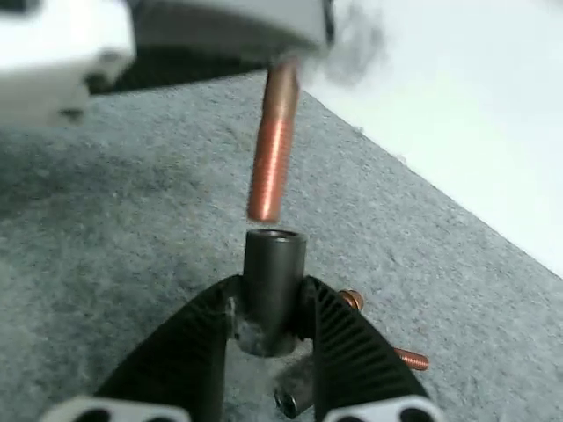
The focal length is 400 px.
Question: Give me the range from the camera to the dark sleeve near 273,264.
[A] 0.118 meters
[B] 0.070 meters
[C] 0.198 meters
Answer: [A]

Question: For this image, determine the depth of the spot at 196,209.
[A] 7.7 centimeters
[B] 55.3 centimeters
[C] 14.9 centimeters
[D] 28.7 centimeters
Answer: [D]

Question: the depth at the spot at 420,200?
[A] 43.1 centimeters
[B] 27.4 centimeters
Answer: [A]

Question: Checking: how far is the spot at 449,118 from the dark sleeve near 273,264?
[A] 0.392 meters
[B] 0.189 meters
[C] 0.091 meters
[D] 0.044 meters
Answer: [A]

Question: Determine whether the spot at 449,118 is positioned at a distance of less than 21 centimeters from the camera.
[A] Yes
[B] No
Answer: [B]

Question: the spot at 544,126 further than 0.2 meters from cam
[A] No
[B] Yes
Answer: [B]

